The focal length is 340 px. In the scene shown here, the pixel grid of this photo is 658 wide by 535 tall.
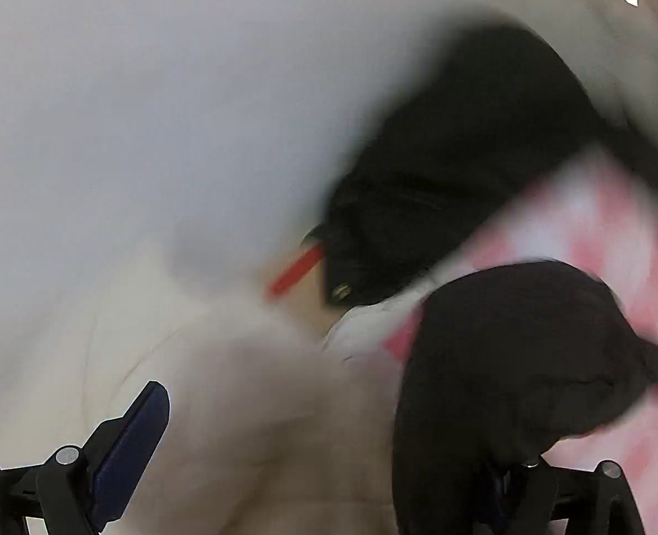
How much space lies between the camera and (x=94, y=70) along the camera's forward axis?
0.178 m

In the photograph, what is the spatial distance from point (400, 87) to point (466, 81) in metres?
0.082

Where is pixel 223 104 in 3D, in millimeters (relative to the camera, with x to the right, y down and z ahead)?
(-92, -152, 278)

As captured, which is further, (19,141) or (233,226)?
(233,226)

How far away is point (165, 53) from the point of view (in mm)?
214

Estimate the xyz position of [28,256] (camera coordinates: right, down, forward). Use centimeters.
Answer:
(-23.5, -1.5, 19.2)

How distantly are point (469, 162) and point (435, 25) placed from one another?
10.34 inches

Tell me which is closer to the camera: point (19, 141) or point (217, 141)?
point (19, 141)

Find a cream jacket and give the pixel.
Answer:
(214,429)

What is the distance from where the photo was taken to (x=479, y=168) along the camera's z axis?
11.93 inches

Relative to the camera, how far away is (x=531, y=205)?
30.6 cm

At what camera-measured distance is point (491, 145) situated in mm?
303

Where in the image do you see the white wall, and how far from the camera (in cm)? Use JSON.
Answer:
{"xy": [75, 98], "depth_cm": 17.7}

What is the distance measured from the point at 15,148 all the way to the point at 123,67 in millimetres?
103

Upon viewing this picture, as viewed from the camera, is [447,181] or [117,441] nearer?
[117,441]

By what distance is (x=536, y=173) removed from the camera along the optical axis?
0.302 metres

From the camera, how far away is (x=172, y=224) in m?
0.289

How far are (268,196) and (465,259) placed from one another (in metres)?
0.212

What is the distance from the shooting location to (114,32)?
174 millimetres
